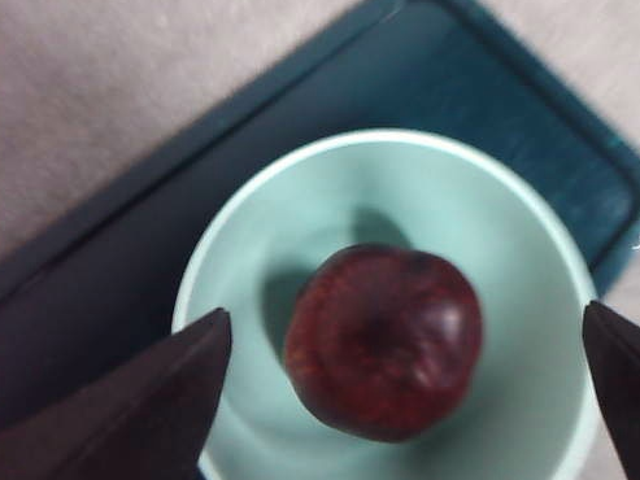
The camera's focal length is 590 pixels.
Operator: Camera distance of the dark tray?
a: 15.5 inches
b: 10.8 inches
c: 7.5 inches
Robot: b
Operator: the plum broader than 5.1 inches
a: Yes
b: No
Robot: b
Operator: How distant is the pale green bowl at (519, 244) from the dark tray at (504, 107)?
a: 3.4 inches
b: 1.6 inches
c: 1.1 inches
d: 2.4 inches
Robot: a
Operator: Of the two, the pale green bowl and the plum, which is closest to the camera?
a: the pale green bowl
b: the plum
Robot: b
